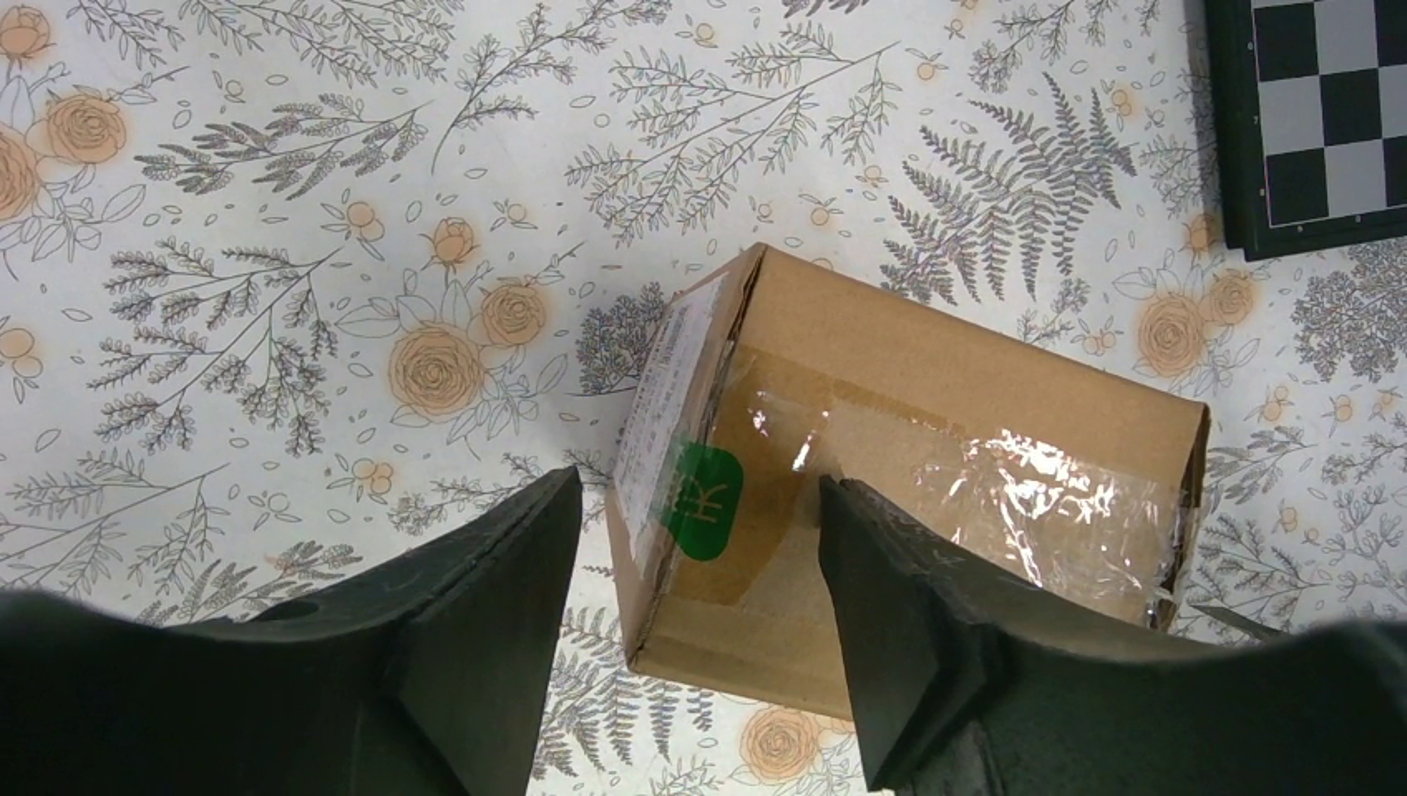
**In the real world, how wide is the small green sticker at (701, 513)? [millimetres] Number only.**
13

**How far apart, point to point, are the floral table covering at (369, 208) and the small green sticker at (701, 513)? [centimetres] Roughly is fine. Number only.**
23

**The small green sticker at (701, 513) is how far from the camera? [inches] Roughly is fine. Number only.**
6

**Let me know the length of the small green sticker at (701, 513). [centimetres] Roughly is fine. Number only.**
2

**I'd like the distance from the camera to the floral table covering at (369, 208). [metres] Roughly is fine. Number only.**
0.30

